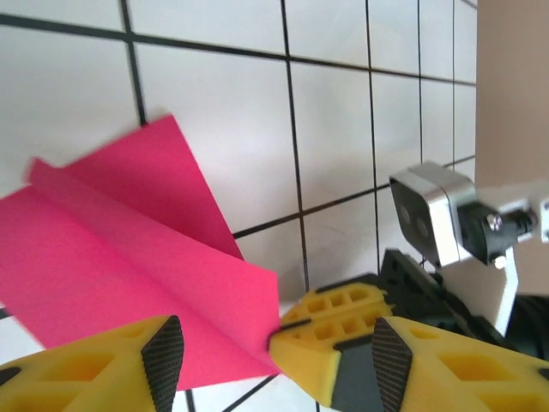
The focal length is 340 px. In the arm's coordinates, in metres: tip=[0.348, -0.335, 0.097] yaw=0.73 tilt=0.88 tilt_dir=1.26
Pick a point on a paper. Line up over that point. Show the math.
Paper: at (90, 265)
Where the gripper would land: (146, 277)
Offset right in the image ≈ -0.022 m
Offset up in the image ≈ 0.007 m
Image right, in the arm's axes = (cos(yaw), sin(yaw)) = (cos(0.73), sin(0.73)) = (0.745, 0.667)
Image up, in the arm's axes = (-sin(yaw), cos(yaw)) = (-0.667, 0.745)
Move = offset right × image right + offset up × image up = -0.022 × (0.745, 0.667) + 0.007 × (-0.667, 0.745) = (-0.021, -0.009) m
New position = tip + move = (0.348, -0.335) + (-0.021, -0.009) = (0.327, -0.344) m
Length of the move = √((-0.021)² + (-0.009)²) = 0.023 m
Lined up before moving (within 0.02 m)? 0.023 ≥ 0.02, so no
